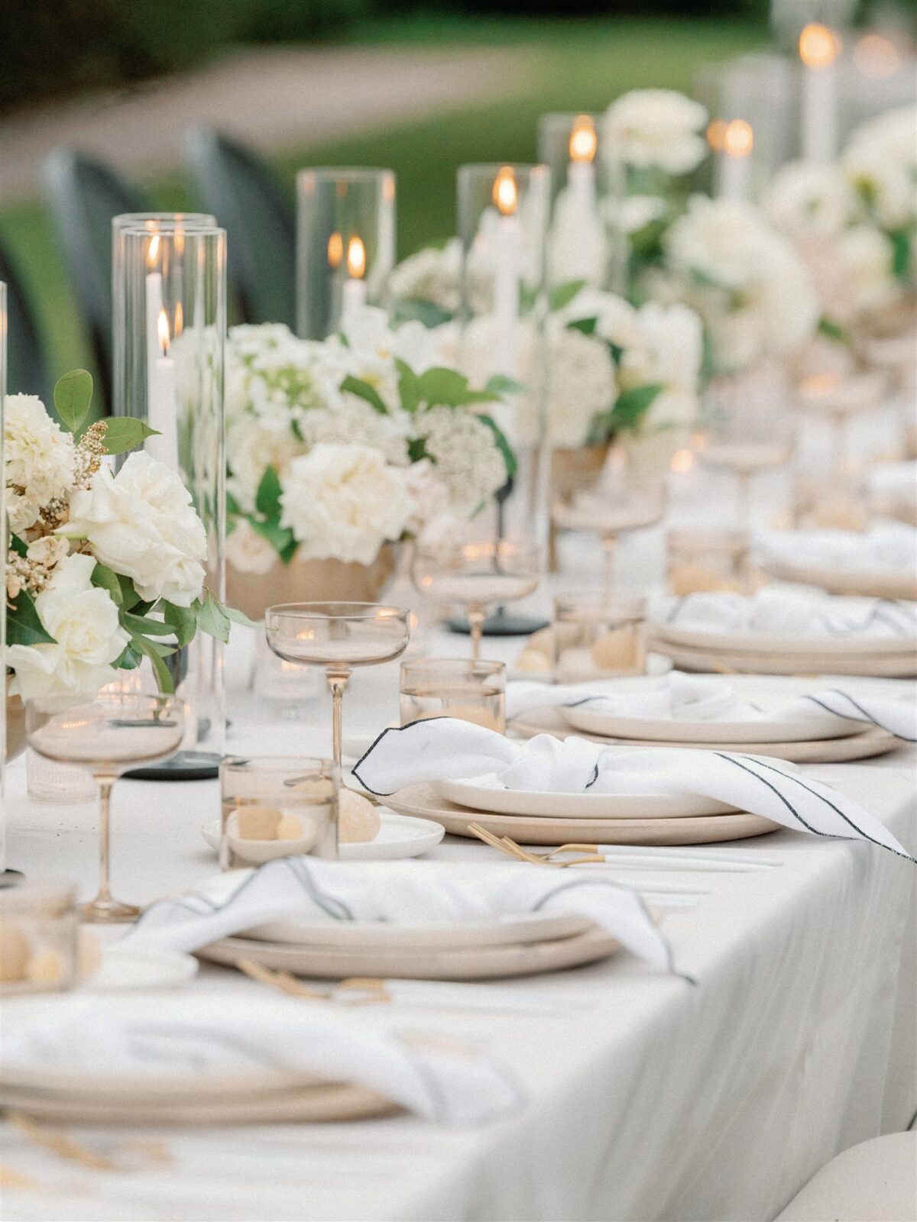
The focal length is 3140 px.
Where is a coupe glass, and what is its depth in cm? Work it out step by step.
Pixel: (107, 758)
Opposite edges: (102, 922), (109, 696)
Size in the image = sqrt((109 - 102)**2 + (922 - 696)**2) = 226 px
Physical size ~ 14.5 cm
Distance = focal length * physical size / size in the image = 3140 * 14.5 / 226 = 201.5 cm
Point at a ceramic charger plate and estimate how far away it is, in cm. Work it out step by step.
Pixel: (575, 802)
Opposite edges: (435, 792), (733, 809)
Size in the image = sqrt((733 - 435)**2 + (809 - 792)**2) = 298 px
Physical size ~ 21.5 cm
Distance = focal length * physical size / size in the image = 3140 * 21.5 / 298 = 226.5 cm
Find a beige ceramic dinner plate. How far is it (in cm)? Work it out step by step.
Pixel: (421, 959)
Opposite edges: (201, 956), (615, 948)
Size in the image = sqrt((615 - 201)**2 + (956 - 948)**2) = 414 px
Physical size ~ 25.2 cm
Distance = focal length * physical size / size in the image = 3140 * 25.2 / 414 = 191.1 cm
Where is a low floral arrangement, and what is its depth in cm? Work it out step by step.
Pixel: (351, 443)
Opposite edges: (229, 460), (493, 423)
Size in the image = sqrt((493 - 229)**2 + (460 - 423)**2) = 267 px
Physical size ~ 25.0 cm
Distance = focal length * physical size / size in the image = 3140 * 25.0 / 267 = 294.0 cm
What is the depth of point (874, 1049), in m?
2.414
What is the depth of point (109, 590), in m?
2.217
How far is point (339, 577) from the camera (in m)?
2.888
